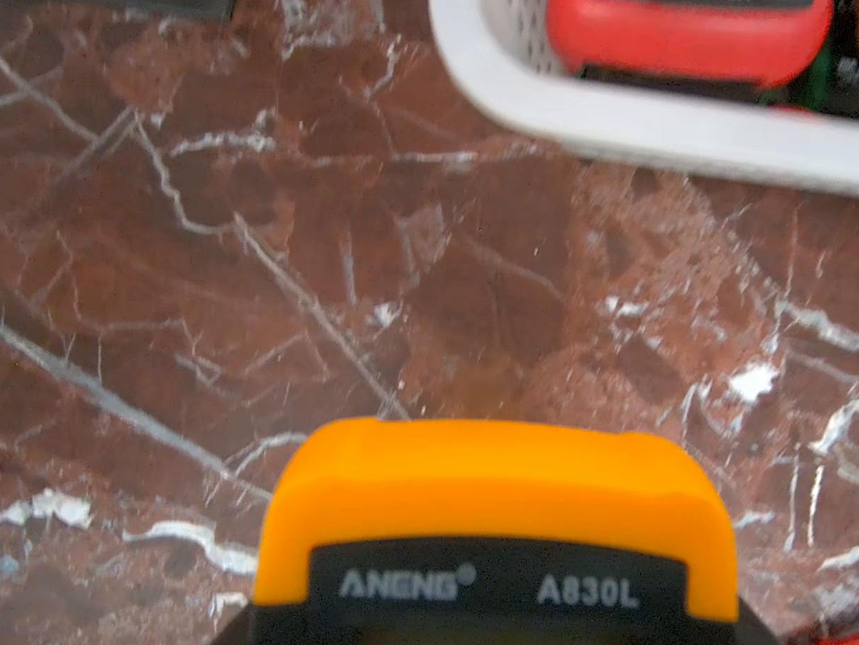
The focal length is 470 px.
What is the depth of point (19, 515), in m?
0.232
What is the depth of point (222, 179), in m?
0.239
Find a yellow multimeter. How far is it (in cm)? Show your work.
Position in the image: (494, 584)
Edges: (256, 576), (736, 585)
Size in the image = √((736 - 256)² + (585 - 576)²) = 480 px
True size ≈ 6.5 cm
Distance = focal length × true size / size in the image = 470 × 6.5 / 480 = 6.4 cm
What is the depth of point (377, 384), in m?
0.225
